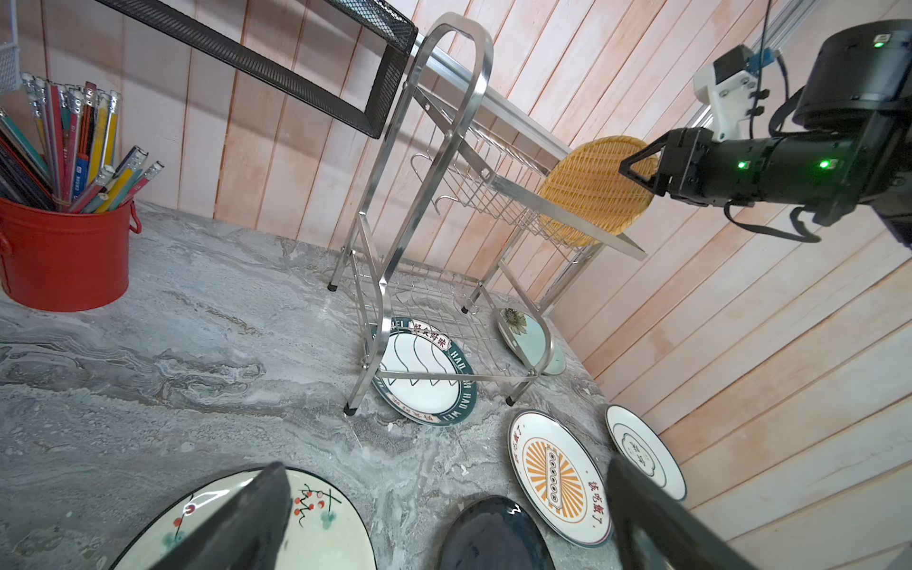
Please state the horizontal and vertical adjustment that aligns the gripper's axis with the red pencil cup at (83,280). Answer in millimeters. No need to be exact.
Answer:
left by 368, down by 46
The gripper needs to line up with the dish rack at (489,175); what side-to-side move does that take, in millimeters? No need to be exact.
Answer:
right by 39
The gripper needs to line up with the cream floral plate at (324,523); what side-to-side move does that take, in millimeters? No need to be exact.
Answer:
left by 118
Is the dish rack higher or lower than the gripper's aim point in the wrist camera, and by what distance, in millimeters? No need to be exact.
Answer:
up by 51
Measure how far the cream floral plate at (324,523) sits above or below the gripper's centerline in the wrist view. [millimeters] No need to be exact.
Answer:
down by 243
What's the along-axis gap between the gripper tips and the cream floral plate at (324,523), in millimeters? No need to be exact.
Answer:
127
